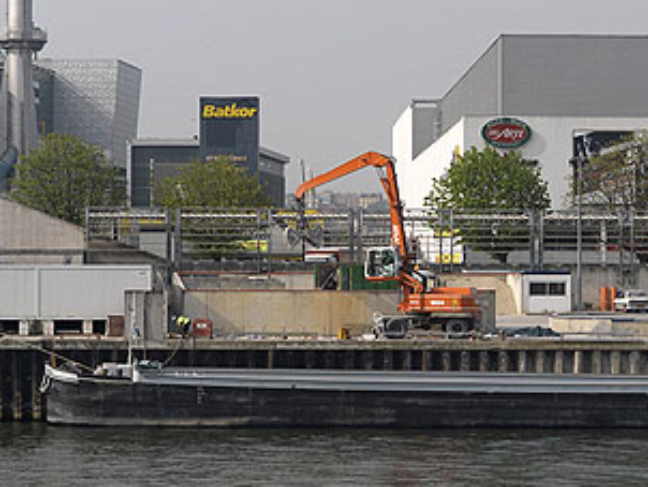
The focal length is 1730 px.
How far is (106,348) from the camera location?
70.9 metres

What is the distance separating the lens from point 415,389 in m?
66.5

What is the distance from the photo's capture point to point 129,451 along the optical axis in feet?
196

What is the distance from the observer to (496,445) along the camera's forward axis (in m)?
61.9

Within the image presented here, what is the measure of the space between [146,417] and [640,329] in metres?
25.8

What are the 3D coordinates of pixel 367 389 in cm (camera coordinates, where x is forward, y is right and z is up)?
(6663, 168, -559)

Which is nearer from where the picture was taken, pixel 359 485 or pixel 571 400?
pixel 359 485

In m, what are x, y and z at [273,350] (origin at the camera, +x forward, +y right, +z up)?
(71.20, -2.08, -4.40)

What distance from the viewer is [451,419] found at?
66.6 metres

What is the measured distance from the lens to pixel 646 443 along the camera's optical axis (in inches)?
2491

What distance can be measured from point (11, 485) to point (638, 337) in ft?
107

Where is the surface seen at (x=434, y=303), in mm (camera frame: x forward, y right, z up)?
(77200, 4912, -2667)

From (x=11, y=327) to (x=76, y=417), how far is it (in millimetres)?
12320

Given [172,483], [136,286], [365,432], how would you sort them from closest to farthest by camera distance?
[172,483] → [365,432] → [136,286]

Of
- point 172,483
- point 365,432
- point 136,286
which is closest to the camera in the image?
point 172,483

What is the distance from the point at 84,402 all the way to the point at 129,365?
2.23 m

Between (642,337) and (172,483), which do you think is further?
(642,337)

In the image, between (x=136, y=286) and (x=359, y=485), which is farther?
(x=136, y=286)

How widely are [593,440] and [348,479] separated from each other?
44.3 ft

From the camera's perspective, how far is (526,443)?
62596 millimetres

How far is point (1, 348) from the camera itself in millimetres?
69469

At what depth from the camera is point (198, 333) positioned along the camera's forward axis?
76929 mm

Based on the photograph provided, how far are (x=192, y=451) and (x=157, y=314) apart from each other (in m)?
14.4
